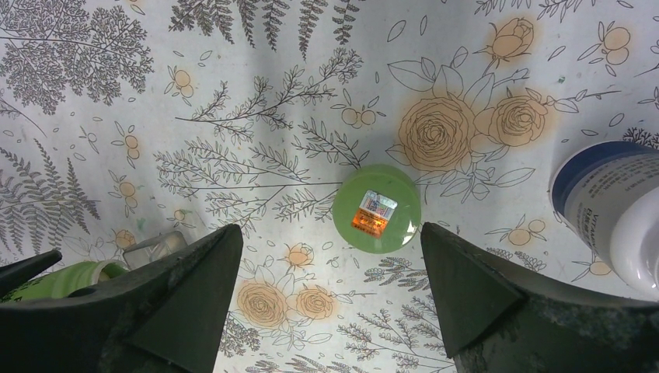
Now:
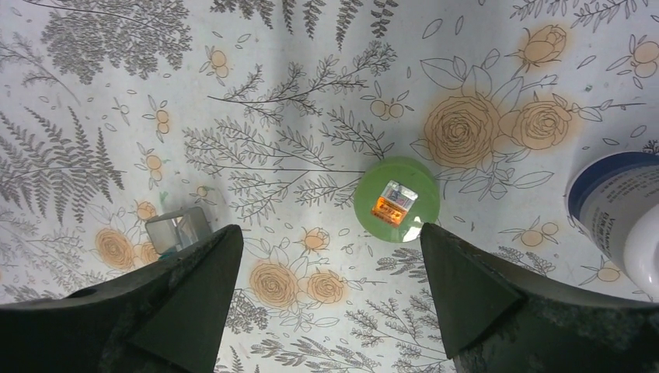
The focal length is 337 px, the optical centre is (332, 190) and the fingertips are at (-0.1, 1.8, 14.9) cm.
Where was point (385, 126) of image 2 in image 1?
[358, 134]
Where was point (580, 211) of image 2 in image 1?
[564, 207]
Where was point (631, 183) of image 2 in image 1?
[612, 175]
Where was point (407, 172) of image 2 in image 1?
[384, 180]
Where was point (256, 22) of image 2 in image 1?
[216, 38]
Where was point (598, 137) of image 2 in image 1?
[576, 128]
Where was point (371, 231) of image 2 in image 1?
[354, 243]
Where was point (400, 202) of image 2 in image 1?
[380, 211]
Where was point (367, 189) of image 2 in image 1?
[345, 201]
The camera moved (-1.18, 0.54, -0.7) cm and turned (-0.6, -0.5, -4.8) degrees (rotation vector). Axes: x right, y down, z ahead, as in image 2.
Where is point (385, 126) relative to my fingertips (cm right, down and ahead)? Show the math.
Same point in image 1: (358, 134)
Lens distortion: small
With the camera's turn undone = (358, 134) rotated by (0.6, 0.5, 4.8) degrees = (366, 133)
Disparity in x = 366 − 385 = -19 px
Pixels from centre = 366 − 332 = 34 px
Depth = (focal length × move right − pixels from centre × move ahead) ÷ disparity = (337 × (-1.18) − 34 × (-0.7)) ÷ (-19) = (-397.66 − (-23.8)) ÷ (-19) = -373.86 ÷ (-19) = 19.7 cm
Right of the camera = (x − centre x) × depth ÷ focal length = (385 − 332) × 19.7 ÷ 337 = 3.1 cm
Down from the camera = (y − centre y) × depth ÷ focal length = (126 − 190) × 19.7 ÷ 337 = -3.7 cm
From the fingertips = (right, down, depth) − fingertips = (3.1, -3.7, 19.7) − (-0.1, 1.8, 14.9) = (3.2, -5.5, 4.8) cm
Is that point where the fingertips would close? no
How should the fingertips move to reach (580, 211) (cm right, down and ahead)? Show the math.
Same point in image 1: (564, 207)
Lens distortion: small
With the camera's turn undone = (564, 207) rotated by (0.6, 0.5, 4.8) degrees = (566, 223)
Disparity in x = 566 − 580 = -14 px
Pixels from centre = 566 − 332 = 234 px
Depth = (focal length × move right − pixels from centre × move ahead) ÷ disparity = (337 × (-1.18) − 234 × (-0.7)) ÷ (-14) = (-397.66 − (-163.8)) ÷ (-14) = -233.86 ÷ (-14) = 16.7 cm
Right of the camera = (x − centre x) × depth ÷ focal length = (580 − 332) × 16.7 ÷ 337 = 12.3 cm
Down from the camera = (y − centre y) × depth ÷ focal length = (211 − 190) × 16.7 ÷ 337 = 1.0 cm
From the fingertips = (right, down, depth) − fingertips = (12.3, 1.0, 16.7) − (-0.1, 1.8, 14.9) = (12.4, -0.8, 1.8) cm
Is that point where the fingertips would close? no
